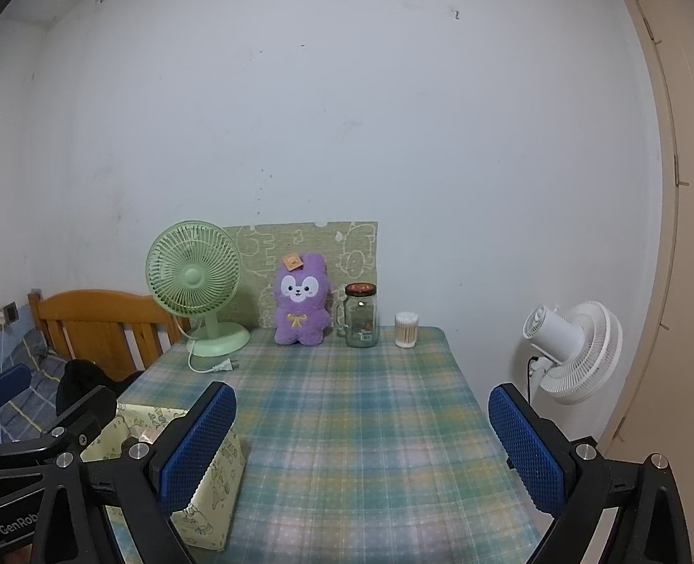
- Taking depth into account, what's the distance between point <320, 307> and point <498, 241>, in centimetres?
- 50.2 centimetres
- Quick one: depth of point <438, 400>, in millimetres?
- 503 millimetres
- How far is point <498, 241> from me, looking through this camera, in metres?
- 0.753 metres
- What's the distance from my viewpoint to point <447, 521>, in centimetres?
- 26.4 centimetres
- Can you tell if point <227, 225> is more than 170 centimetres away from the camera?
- nope
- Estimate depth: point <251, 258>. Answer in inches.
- 31.1 inches
